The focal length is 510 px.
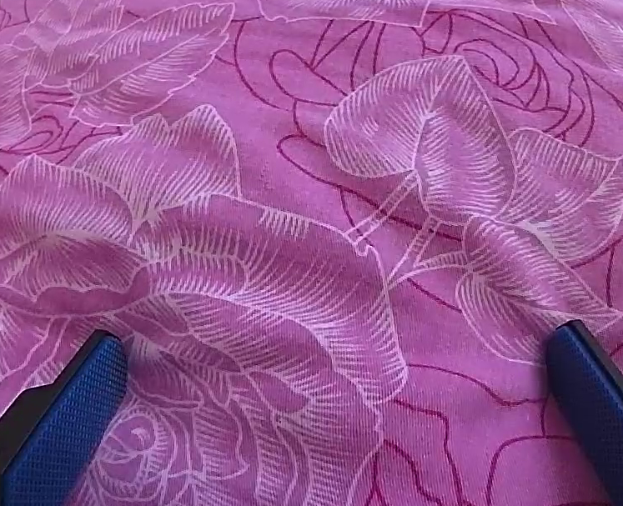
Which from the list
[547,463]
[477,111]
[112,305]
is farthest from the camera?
[477,111]

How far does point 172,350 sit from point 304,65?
84 mm

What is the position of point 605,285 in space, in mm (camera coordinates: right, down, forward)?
(65, 9, 100)

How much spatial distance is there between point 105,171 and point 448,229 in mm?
85

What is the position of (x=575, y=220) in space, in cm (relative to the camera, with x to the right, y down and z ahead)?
(6.2, -0.6, 10.7)

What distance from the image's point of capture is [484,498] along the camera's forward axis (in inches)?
3.20

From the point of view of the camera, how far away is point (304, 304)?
0.337 ft

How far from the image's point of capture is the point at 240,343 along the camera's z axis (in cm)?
9.9

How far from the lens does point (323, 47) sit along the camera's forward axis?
0.449 ft

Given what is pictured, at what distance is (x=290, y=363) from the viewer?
0.10 metres

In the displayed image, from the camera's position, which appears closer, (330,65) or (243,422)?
(243,422)

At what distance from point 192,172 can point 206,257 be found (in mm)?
24

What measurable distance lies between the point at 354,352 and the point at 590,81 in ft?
0.34

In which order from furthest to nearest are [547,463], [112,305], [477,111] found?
[477,111], [112,305], [547,463]

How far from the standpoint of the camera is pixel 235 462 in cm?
8.8

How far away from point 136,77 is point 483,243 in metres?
0.11

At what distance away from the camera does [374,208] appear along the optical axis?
113 millimetres

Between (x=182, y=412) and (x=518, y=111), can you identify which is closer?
(x=182, y=412)

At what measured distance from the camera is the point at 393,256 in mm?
107

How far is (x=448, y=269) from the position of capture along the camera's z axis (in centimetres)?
10.5

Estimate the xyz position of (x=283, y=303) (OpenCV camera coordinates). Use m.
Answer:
(-0.006, 0.010, 0.103)

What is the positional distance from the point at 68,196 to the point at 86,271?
0.075 ft
